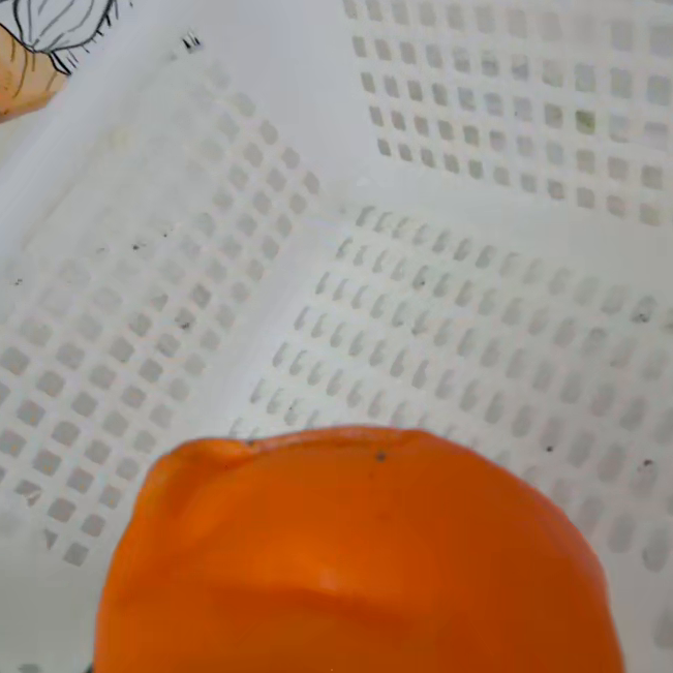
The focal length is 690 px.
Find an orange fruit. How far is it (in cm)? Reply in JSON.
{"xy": [359, 664], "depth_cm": 6.6}
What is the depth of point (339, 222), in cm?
29.3
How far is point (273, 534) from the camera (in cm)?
7.3
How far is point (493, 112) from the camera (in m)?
0.233
